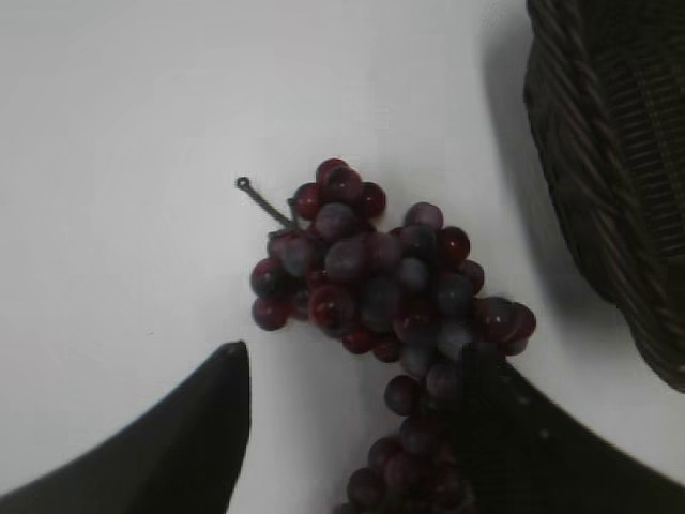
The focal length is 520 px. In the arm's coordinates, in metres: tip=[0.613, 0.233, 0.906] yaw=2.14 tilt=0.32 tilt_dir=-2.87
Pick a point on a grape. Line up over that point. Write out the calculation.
Grape: pixel (270, 313)
Where the gripper would land: (332, 319)
Error right in the image ~ -0.024 m
Error up in the image ~ -0.002 m
Image right, in the arm's axes = (cos(yaw), sin(yaw)) = (cos(2.14), sin(2.14)) = (-0.539, 0.842)
Image up, in the arm's axes = (-sin(yaw), cos(yaw)) = (-0.842, -0.539)
Move = error right * image right + error up * image up = -0.024 * (-0.539, 0.842) + (-0.002) * (-0.842, -0.539) = (0.015, -0.019) m
Target = tip + move = (0.613, 0.233) + (0.015, -0.019) = (0.628, 0.214) m
Length of the move = sqrt(0.015**2 + (-0.019)**2) = 0.024 m
Lined up to begin with (within 0.02 m)? 0.024 >= 0.02, so no
